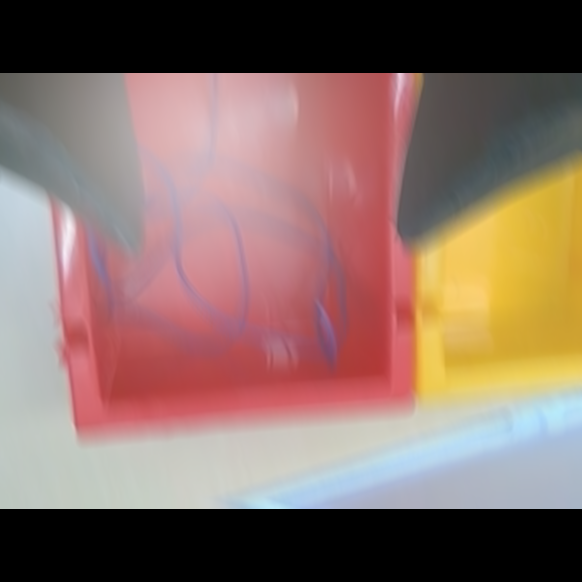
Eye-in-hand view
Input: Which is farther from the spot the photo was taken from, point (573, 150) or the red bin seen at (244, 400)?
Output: the red bin seen at (244, 400)
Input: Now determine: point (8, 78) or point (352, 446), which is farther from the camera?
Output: point (352, 446)
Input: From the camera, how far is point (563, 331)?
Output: around 28.0 centimetres
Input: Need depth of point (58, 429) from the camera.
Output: around 28.8 centimetres
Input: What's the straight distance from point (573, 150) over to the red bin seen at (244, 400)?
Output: around 15.5 centimetres
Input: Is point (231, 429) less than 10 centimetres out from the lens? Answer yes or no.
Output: no
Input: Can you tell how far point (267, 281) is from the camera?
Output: around 29.3 centimetres
